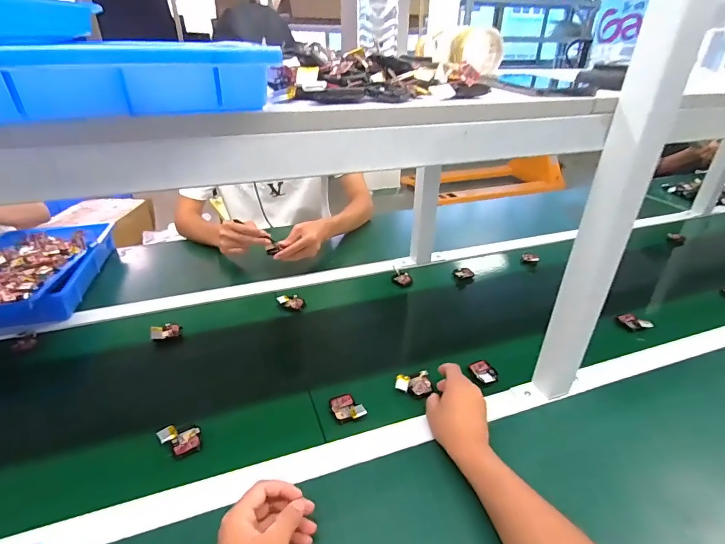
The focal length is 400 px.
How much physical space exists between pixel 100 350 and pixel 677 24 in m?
0.845

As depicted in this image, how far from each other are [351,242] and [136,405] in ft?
2.057

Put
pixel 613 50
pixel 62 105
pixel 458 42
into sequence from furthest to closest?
pixel 458 42, pixel 613 50, pixel 62 105

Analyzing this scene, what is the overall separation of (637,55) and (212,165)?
0.420m

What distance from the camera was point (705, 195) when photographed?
44.34 inches

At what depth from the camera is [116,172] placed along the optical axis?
1.001 feet

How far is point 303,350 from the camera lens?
84.5 centimetres

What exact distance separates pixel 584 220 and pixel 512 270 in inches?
20.25

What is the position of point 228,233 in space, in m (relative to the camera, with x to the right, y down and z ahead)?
(-0.283, -0.081, 0.843)

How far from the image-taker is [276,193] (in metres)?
1.088

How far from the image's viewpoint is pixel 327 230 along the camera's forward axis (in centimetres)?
92.3

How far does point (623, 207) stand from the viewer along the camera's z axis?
1.473 ft

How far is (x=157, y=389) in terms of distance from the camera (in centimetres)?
68.6

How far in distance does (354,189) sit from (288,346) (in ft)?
1.495

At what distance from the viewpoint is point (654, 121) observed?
0.397 metres

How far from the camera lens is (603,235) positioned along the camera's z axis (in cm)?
47.4

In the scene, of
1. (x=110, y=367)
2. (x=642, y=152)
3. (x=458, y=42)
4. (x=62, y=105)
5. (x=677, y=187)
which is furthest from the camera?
(x=677, y=187)

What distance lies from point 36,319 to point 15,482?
30.3cm

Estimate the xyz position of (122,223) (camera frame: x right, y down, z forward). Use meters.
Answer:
(-1.255, -0.254, 2.085)

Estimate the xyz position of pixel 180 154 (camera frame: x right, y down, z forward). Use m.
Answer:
(-0.143, -0.092, 0.313)

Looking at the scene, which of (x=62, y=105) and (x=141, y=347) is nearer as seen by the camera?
(x=62, y=105)

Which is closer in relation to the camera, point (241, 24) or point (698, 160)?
point (241, 24)

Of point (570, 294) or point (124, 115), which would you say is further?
point (570, 294)
